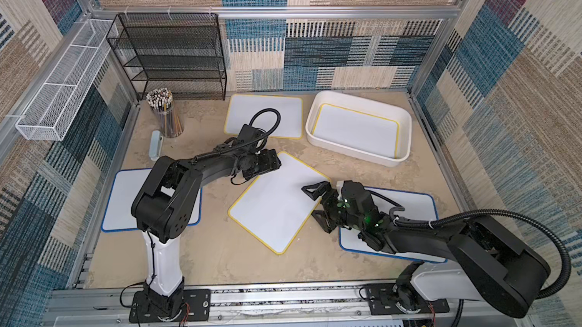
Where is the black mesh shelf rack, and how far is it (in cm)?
(180, 53), 111.5 cm
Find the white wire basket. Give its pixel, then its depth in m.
(48, 116), 0.715 m
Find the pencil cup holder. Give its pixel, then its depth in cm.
(160, 100), 95.9 cm
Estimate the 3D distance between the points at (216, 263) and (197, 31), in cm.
75.9
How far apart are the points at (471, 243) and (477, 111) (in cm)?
60.7
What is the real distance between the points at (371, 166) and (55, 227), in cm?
97.0
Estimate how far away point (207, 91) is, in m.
1.260
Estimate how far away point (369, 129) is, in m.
1.102
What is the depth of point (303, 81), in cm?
123.6
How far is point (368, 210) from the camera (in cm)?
69.3
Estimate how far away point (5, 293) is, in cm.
64.0
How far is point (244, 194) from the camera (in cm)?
94.6
